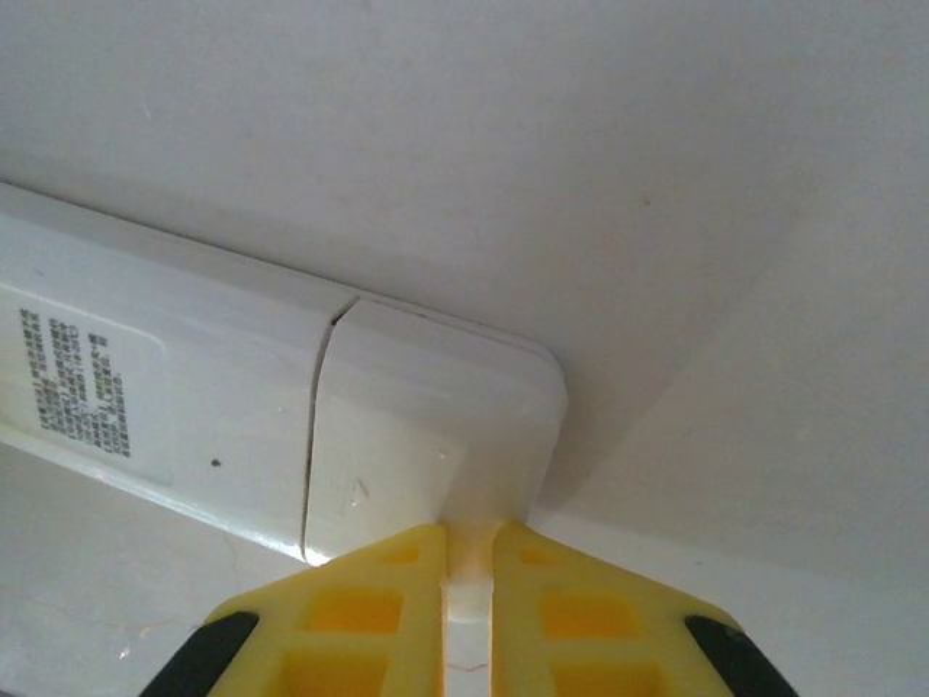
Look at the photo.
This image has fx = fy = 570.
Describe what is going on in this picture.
A white plastic device, which looks like a remote control lying face down, rests on a pale surface with a panel of dark printed text on its back. Two yellow gripper fingers with black parts reach in from the bottom edge, close to the end of the device.

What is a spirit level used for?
A spirit level is used to check whether a surface is perfectly horizontal or vertical.

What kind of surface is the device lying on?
A plain, pale, off-white surface

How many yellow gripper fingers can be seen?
There are two yellow gripper fingers.

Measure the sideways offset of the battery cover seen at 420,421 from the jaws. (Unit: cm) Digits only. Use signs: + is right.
-0.7

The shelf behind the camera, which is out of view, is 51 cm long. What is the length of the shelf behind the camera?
51 cm

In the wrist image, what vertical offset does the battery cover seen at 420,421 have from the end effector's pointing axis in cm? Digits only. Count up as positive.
2.5

